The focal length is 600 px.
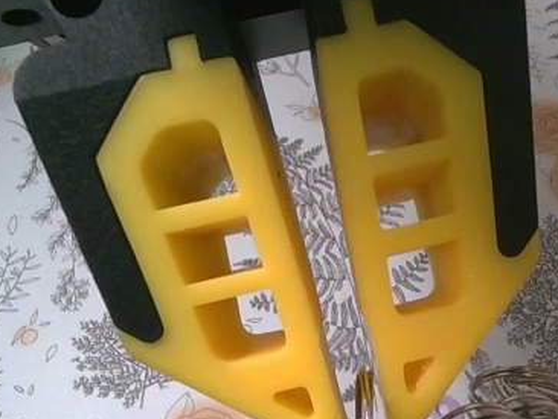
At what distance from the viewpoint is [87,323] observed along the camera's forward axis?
290mm

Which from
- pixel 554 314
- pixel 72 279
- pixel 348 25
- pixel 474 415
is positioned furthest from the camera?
pixel 72 279

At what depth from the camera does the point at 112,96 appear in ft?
0.256

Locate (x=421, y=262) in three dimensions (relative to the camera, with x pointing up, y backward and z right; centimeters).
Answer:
(-2.7, -29.0, 7.1)

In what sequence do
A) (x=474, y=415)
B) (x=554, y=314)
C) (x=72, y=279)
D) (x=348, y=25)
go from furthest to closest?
1. (x=72, y=279)
2. (x=554, y=314)
3. (x=474, y=415)
4. (x=348, y=25)

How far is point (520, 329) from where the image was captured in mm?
267

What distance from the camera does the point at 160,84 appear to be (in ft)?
0.254

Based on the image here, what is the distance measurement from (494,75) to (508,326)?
22.1 cm

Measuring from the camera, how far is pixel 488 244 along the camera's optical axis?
8.0cm

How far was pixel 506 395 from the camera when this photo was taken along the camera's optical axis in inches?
9.76

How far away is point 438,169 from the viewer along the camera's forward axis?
0.082 metres

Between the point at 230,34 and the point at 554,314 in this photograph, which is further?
the point at 554,314

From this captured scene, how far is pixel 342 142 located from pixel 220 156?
2.1 centimetres

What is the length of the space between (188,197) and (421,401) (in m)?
0.048

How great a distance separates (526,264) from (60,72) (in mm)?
67

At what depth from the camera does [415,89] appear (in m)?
0.079

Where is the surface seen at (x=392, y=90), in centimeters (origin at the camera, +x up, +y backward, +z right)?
(1.6, -8.0, 1.5)

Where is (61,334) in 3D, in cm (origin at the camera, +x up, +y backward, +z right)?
(-5.9, -28.8, -10.0)

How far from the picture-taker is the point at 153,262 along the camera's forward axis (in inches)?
3.23

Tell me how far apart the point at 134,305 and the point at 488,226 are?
0.163 feet

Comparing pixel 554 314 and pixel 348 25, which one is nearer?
pixel 348 25
